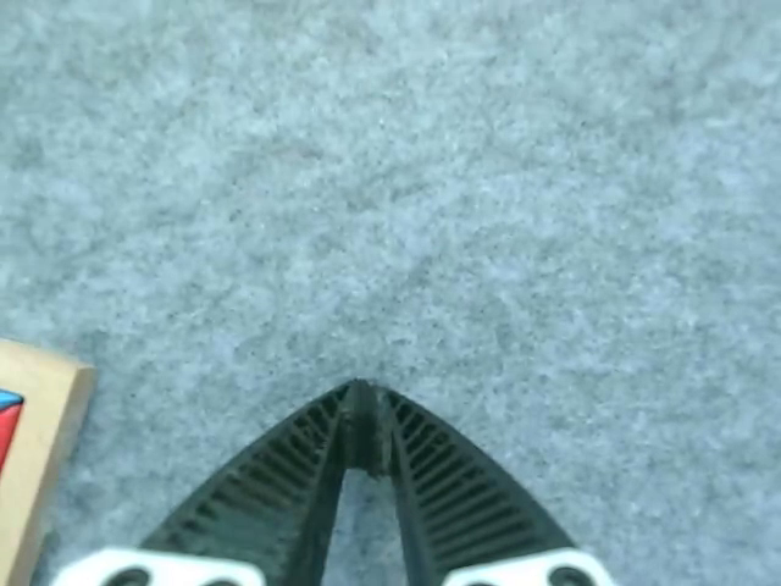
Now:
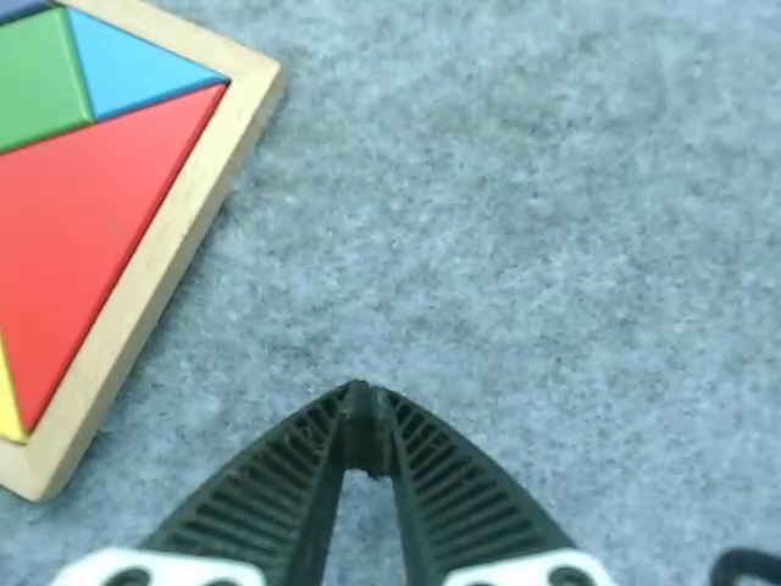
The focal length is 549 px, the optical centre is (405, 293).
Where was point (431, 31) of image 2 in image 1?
[253, 284]
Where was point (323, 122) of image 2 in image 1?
[151, 409]
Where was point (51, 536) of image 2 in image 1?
out of view
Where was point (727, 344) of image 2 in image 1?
out of view
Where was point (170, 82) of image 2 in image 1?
out of view
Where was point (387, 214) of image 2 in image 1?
hidden
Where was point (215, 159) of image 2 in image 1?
[33, 489]
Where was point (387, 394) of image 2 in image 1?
on the gripper
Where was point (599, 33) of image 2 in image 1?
[434, 258]
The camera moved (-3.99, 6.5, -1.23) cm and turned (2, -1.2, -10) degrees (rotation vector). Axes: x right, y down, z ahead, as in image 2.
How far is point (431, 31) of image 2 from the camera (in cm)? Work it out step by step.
In image 1: (253, 284)
Lens distortion: small
With the camera's turn undone = (253, 284) rotated by (-2, 1.2, 10) degrees = (268, 278)
Shift in y = 278 - 31 = 247 px
Pixels from centre = 278 - 293 = -15 px
Depth = (focal length * move down - pixels from centre * move ahead) / shift = (549 * 6.5 - (-15) * (-1.23)) / 247 = (3568.5 - 18.45) / 247 = 3550.05 / 247 = 14.4 cm
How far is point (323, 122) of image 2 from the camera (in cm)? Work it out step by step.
In image 1: (151, 409)
Lens distortion: small
With the camera's turn undone = (151, 409) rotated by (-2, 1.2, 10) degrees = (145, 383)
Shift in y = 383 - 122 = 261 px
Pixels from centre = 383 - 293 = 90 px
Depth = (focal length * move down - pixels from centre * move ahead) / shift = (549 * 6.5 - 90 * (-1.23)) / 261 = (3568.5 - (-110.7)) / 261 = 3679.2 / 261 = 14.1 cm
